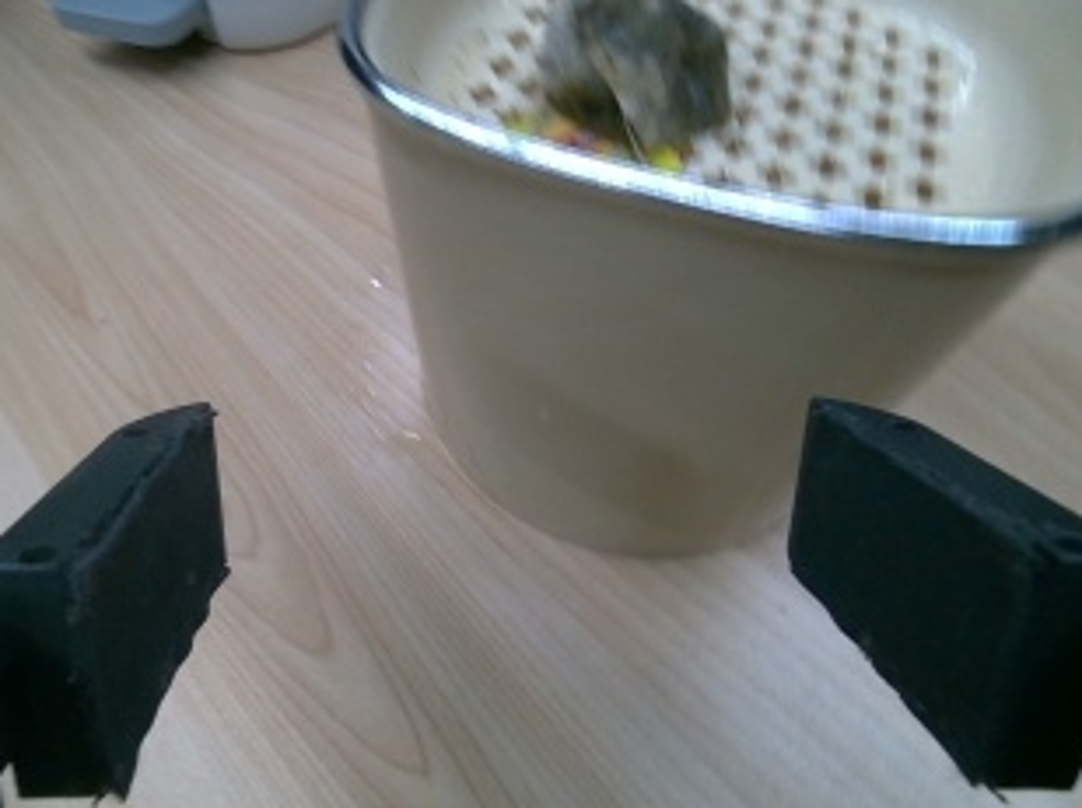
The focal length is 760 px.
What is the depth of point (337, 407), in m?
0.25
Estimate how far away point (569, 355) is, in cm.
15.3
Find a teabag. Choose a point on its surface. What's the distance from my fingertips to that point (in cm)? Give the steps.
Where the fingertips would meet: at (499, 446), depth ≈ 11.2 cm
Teabag: at (635, 61), depth ≈ 15.0 cm
Ahead = object depth - fingertip depth = 15.0 - 11.2 = 3.8 cm
Right of the fingertips ≈ 3.0 cm
Down from the fingertips ≈ -7.4 cm
Distance = √(ahead² + right² + down²) = √(3.8² + 3.0² + (-7.4)²) = 8.8 cm
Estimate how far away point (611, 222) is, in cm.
12.2
